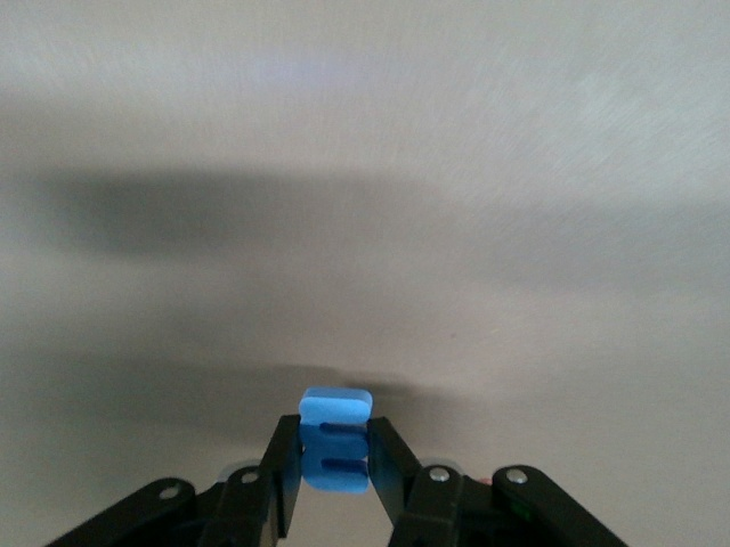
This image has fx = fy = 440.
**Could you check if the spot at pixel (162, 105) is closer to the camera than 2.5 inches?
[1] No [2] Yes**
[1]

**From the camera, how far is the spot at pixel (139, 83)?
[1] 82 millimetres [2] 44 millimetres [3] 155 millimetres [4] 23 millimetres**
[3]

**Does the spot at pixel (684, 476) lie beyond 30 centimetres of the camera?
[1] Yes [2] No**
[2]

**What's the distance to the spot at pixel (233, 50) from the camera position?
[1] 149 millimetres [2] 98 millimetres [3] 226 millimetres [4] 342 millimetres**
[1]

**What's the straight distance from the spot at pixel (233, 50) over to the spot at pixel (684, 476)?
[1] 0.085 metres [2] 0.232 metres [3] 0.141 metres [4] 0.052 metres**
[2]

